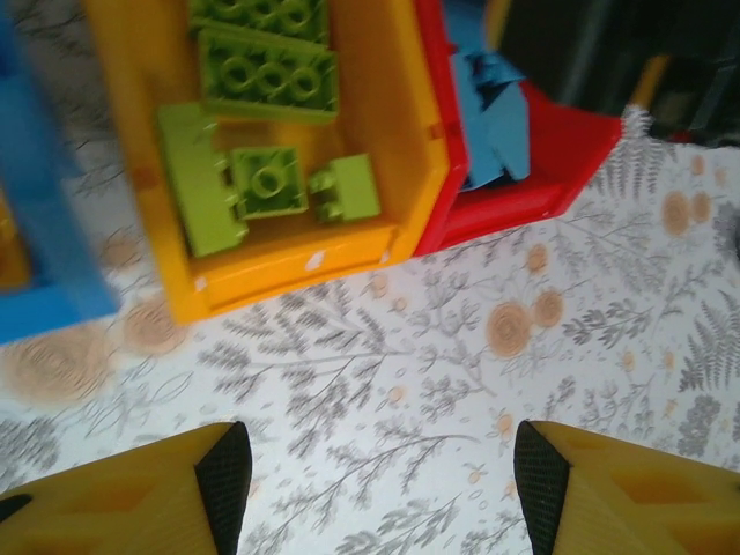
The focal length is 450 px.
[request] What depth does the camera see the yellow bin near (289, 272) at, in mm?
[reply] 204 mm
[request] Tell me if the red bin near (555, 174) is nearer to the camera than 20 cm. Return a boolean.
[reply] false
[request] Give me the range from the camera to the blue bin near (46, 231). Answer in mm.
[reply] 111 mm
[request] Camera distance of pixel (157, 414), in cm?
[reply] 21.5 cm
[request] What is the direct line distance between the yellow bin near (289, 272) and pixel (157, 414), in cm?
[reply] 9.5 cm
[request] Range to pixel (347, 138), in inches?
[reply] 9.4 in
